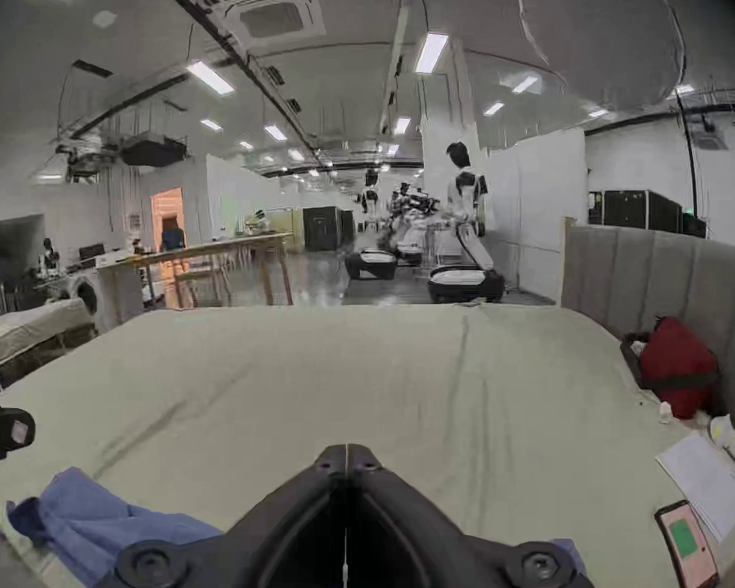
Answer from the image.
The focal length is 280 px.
Q: How much farther off is the point at column 135, row 243 than the point at column 445, row 322 (inches)?
A: Approximately 90.5 in.
Q: How much farther off is the point at column 517, row 299 than the point at column 529, row 396 (inches)?
A: Approximately 91.1 in.
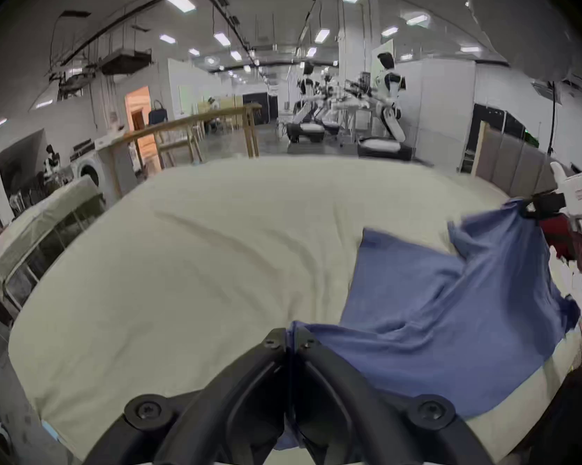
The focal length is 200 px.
Q: How much farther off is the point at column 170, row 179 than the point at column 327, row 184 (inches)?
A: Approximately 7.0 in.
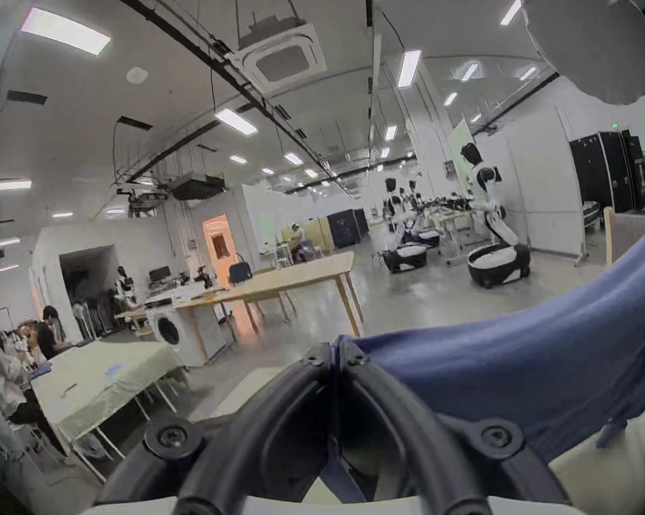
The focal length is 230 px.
Q: How much farther off is the point at column 201, row 336 than the point at column 466, row 149 (inches)?
A: Approximately 11.6 in.
